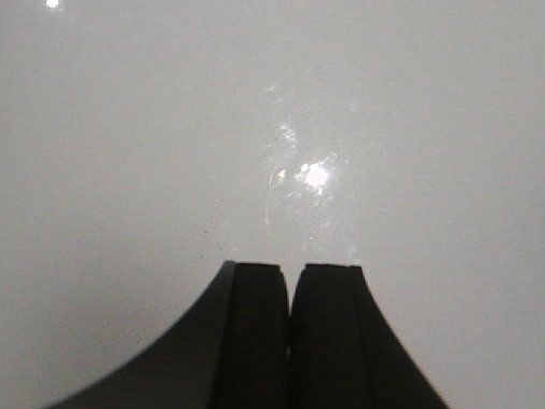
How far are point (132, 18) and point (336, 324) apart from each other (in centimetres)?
53.1

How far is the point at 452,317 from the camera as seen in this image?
0.360 m

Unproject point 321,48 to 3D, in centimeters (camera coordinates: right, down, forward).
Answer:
(4.5, -14.6, 48.8)

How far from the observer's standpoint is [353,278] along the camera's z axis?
0.368ft

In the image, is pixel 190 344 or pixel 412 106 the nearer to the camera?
pixel 190 344

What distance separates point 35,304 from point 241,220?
17.3cm

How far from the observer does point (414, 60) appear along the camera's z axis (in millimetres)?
461

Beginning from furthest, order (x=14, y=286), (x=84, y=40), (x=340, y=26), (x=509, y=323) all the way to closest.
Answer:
1. (x=84, y=40)
2. (x=340, y=26)
3. (x=14, y=286)
4. (x=509, y=323)

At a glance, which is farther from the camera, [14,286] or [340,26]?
[340,26]

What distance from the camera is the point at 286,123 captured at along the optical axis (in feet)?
1.501

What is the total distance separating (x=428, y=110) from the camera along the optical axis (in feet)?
1.431

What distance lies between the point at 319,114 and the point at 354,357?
384 mm

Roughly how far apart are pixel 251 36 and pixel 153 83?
0.105m

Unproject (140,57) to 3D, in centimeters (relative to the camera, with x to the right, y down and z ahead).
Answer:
(-13.1, -14.6, 52.8)

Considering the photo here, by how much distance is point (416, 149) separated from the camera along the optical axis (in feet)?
1.384

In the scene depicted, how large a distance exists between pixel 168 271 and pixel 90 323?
0.225ft

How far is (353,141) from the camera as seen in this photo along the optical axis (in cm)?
43.6

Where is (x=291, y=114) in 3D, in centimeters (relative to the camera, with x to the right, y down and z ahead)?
(1.7, -7.9, 46.1)

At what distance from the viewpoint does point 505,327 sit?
35.1cm

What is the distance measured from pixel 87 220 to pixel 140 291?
86mm

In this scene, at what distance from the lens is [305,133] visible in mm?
449

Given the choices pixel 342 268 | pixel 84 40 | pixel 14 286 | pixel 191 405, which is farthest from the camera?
pixel 84 40

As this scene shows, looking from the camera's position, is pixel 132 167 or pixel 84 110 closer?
pixel 132 167
